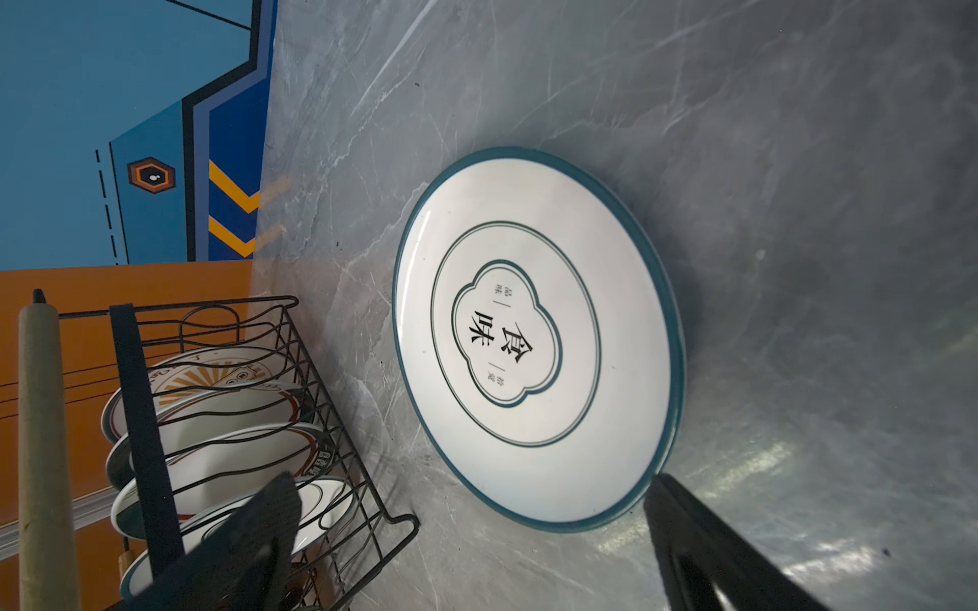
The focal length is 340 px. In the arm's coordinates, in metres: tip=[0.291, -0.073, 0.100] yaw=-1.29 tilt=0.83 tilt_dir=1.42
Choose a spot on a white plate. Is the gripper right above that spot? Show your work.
White plate: at (538, 332)
Where the gripper would land: (601, 396)
Gap right in the picture ≈ -0.036 m
Gap up in the picture ≈ 0.021 m
Picture right, in the arm's axes = (cos(yaw), sin(yaw)) = (cos(-1.29), sin(-1.29)) = (0.277, -0.961)
Picture up, in the arm's axes = (-sin(yaw), cos(yaw)) = (0.961, 0.277)
Move = gap right * picture right + gap up * picture up = -0.036 * (0.277, -0.961) + 0.021 * (0.961, 0.277) = (0.010, 0.040) m
Goal = tip + move = (0.291, -0.073) + (0.010, 0.040) = (0.301, -0.033) m
Distance to move = sqrt(0.010^2 + 0.040^2) = 0.041 m
Lined up (within 0.02 m)? 0.041 >= 0.02, so no
